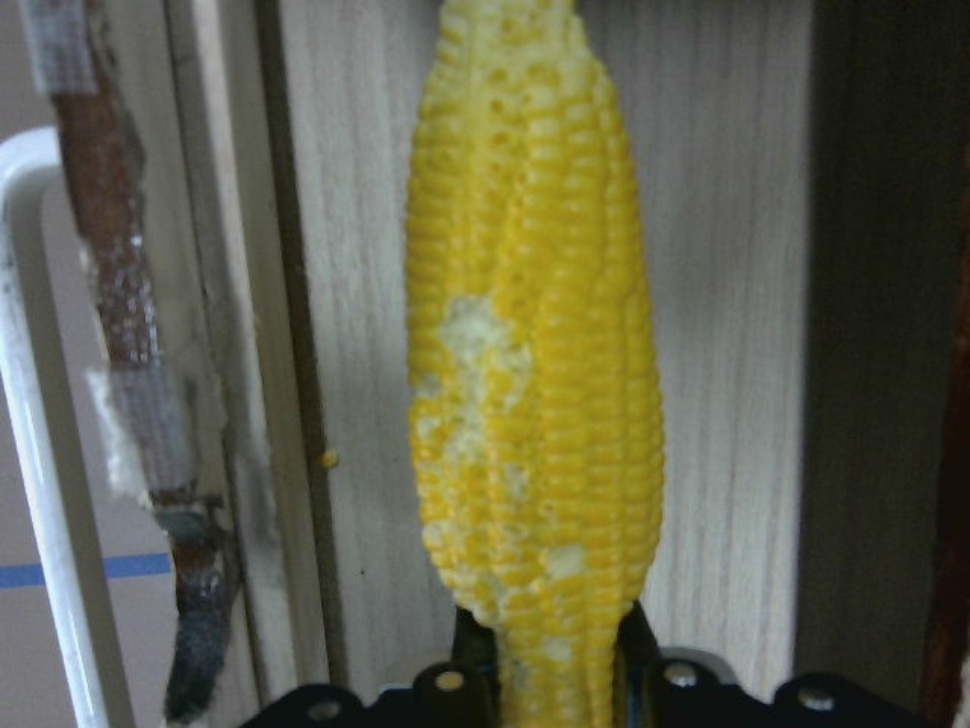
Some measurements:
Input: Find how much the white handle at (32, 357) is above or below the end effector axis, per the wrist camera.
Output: Up: 61 millimeters.
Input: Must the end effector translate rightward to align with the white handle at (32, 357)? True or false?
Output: False.
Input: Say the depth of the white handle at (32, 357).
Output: 144 millimeters.
